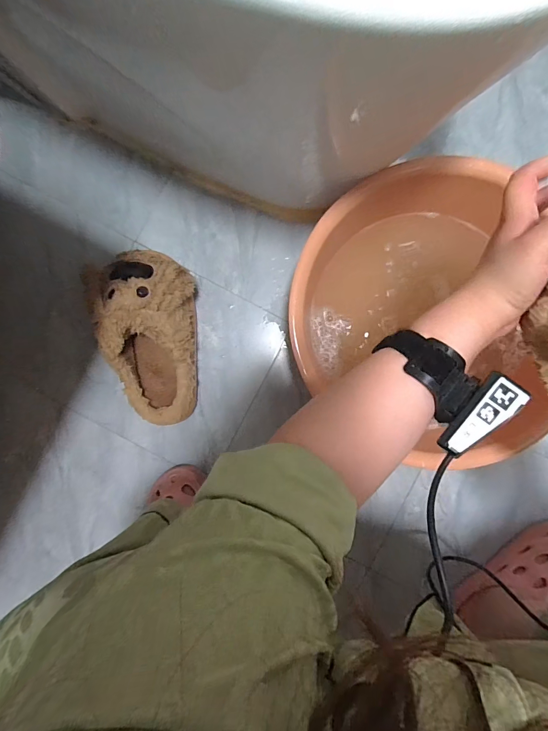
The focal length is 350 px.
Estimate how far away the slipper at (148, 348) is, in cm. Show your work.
Edge pixels: (133, 250), (169, 425)
True size parallel to the image plane: about 27.4 cm
Apparent size = sqrt((169 - 133)^2 + (425 - 250)^2) = 179 px
Distance from the camera = focal length * true size / apparent size = 350 * 27.4 / 179 = 53.6 cm
